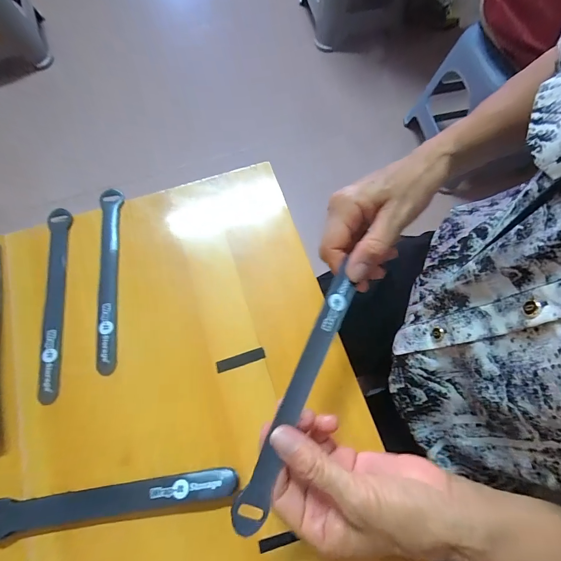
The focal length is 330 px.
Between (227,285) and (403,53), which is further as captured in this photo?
(403,53)

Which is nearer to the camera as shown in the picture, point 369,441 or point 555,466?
point 555,466

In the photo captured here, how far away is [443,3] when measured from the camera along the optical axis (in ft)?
3.616

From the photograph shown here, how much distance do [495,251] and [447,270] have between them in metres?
0.107

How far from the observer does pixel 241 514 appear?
0.191 m

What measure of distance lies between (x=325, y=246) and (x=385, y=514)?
6.98 inches

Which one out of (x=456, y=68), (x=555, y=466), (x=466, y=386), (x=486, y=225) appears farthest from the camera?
(x=456, y=68)

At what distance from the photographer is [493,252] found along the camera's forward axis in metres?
0.225

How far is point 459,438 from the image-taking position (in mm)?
292

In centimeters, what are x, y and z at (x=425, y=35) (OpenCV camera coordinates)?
(53.1, -89.7, 119.7)

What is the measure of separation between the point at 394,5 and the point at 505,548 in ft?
4.571

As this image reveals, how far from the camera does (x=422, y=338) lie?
0.289 m

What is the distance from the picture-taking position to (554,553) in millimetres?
192

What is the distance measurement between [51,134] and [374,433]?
164.0 centimetres

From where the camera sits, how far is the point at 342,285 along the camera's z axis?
0.842 ft

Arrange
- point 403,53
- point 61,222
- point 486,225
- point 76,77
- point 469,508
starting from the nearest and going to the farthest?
point 469,508 < point 486,225 < point 61,222 < point 403,53 < point 76,77

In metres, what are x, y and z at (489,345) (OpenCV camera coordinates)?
(0.158, 0.049, 0.247)

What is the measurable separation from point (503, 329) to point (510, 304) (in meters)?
0.019

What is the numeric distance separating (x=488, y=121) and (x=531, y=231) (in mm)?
130

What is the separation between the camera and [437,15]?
3.716 ft

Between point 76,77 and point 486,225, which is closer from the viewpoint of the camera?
point 486,225

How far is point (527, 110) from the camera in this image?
0.920ft

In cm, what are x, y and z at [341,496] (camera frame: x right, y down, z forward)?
(3.5, 12.4, 18.7)
